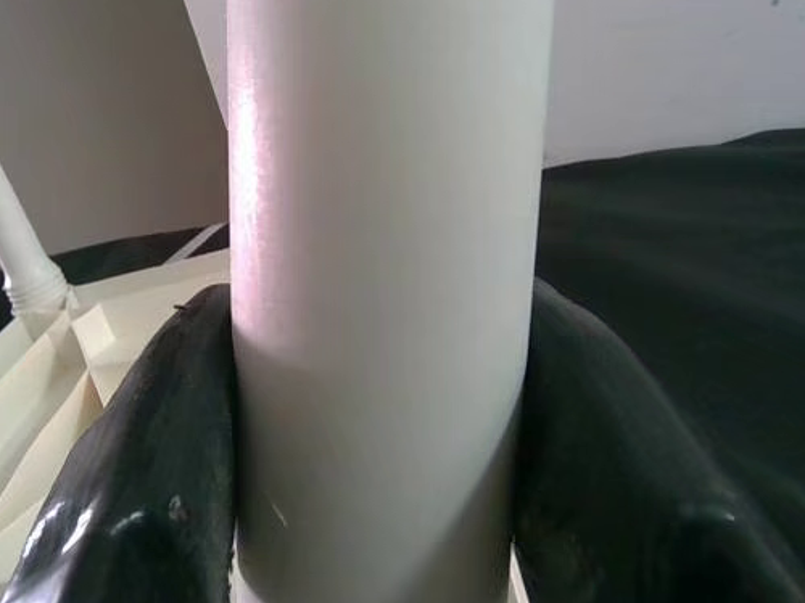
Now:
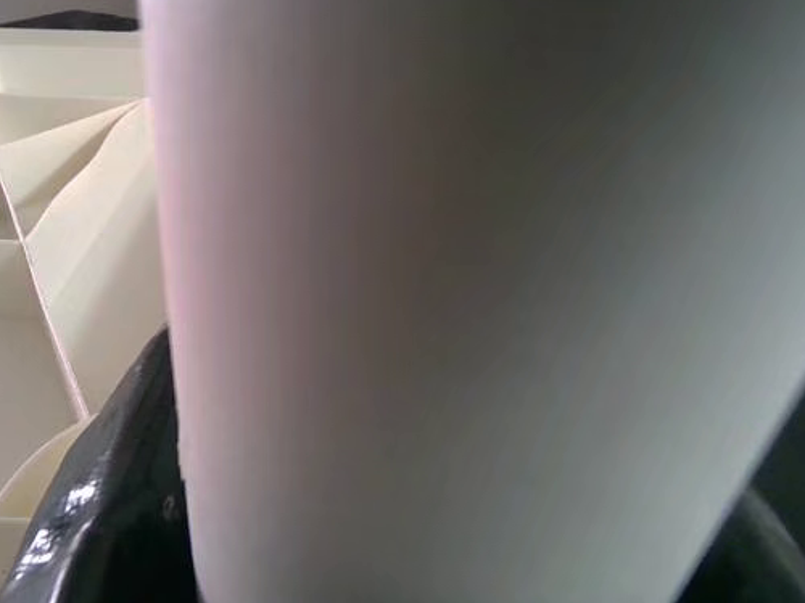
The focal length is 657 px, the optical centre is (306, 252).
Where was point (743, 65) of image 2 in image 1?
out of view
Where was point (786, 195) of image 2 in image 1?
out of view
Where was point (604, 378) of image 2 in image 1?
out of view
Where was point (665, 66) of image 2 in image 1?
out of view
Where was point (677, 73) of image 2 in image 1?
out of view
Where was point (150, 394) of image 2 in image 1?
on the gripper
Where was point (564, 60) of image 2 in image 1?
out of view
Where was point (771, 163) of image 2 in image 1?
out of view
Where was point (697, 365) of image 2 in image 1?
out of view
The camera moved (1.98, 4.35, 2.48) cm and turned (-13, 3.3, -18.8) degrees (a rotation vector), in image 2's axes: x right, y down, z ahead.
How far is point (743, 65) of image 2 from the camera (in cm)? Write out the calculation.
In image 1: out of view, so can't triangulate
Depth: about 4.2 cm
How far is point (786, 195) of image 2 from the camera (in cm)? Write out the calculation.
In image 1: out of view, so can't triangulate
Depth: about 4.5 cm
